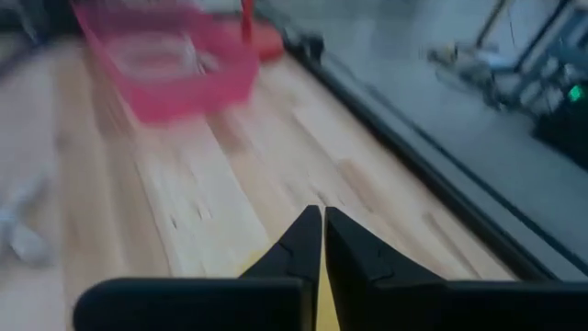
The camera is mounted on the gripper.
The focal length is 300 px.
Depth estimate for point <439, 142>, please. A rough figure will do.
204cm

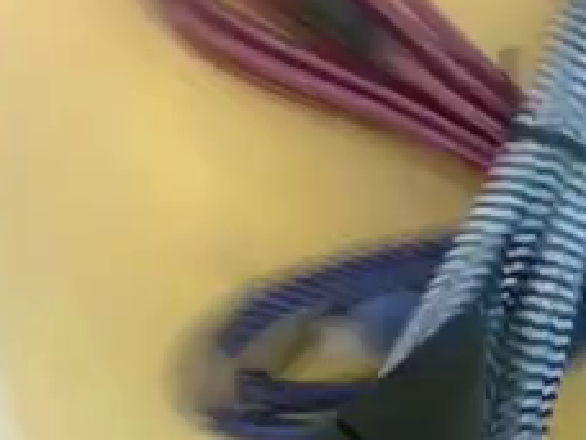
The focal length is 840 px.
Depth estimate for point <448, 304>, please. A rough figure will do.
11cm

